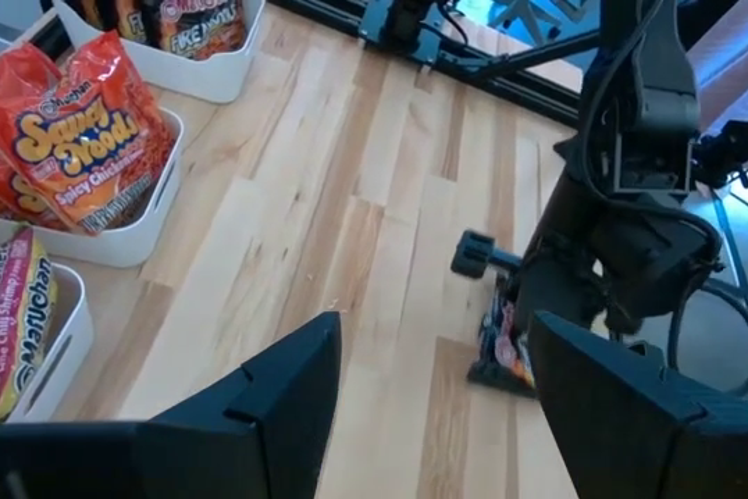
Query: In the image from the wrist camera, what shift lines the gripper up on the orange packet at (78, 136) (centimeters)?
Result: Move 24.4cm to the left and 2.5cm up.
Query: The orange packet at (78, 136): how far in front of the fingers, along the direction the hand points (centimeters)?
Result: Roughly 24.3cm ahead of the tips.
